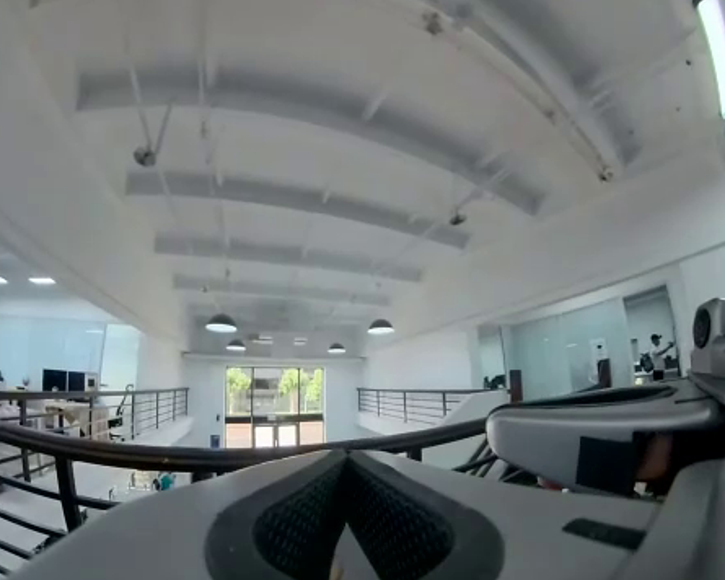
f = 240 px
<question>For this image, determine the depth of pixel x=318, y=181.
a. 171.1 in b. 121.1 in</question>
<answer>b. 121.1 in</answer>
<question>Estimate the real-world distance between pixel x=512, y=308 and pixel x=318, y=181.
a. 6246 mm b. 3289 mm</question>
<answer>b. 3289 mm</answer>
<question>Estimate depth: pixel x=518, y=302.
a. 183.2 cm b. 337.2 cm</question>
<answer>b. 337.2 cm</answer>
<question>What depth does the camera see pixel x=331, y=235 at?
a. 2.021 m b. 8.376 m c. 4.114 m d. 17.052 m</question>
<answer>c. 4.114 m</answer>
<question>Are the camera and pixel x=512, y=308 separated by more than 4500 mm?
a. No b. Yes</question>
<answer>a. No</answer>
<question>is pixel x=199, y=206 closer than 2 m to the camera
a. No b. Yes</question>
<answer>a. No</answer>
